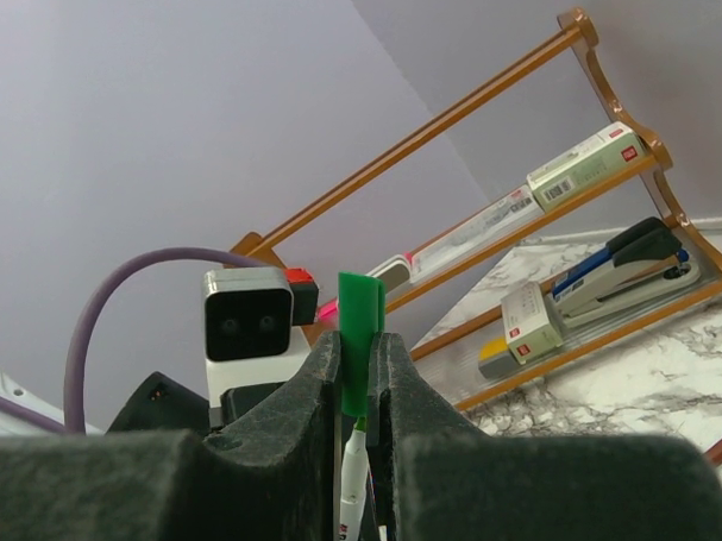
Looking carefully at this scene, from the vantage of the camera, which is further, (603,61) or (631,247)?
(603,61)

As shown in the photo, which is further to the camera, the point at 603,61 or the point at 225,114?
the point at 225,114

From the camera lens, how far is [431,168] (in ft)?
3.011

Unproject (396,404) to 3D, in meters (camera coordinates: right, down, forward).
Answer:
(0.006, 0.023, 0.089)

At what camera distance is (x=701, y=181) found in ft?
1.945

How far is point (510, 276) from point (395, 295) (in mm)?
304

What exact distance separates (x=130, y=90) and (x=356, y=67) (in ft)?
1.150

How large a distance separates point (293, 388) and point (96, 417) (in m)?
0.733

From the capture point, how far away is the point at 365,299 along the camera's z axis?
138 millimetres

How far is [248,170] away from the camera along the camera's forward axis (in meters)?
0.797

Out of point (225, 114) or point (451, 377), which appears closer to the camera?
point (451, 377)

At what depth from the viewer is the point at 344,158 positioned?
2.804 ft

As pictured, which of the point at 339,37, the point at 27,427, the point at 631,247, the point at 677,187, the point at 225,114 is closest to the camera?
the point at 27,427

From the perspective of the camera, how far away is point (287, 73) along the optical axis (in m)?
0.820

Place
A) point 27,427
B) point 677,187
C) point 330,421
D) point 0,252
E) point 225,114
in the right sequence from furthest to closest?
point 225,114, point 0,252, point 677,187, point 27,427, point 330,421

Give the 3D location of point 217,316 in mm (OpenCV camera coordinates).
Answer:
(-67, 22, 244)

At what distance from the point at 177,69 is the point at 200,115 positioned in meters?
0.071

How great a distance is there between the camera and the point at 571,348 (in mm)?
556

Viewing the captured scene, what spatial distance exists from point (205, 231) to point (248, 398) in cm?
58.5

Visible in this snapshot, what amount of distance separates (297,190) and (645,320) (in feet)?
1.746

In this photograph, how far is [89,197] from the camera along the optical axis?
718 millimetres

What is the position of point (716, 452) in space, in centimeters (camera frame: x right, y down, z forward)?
(26.0, 13.3, 35.9)

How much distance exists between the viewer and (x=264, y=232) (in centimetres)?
80.6
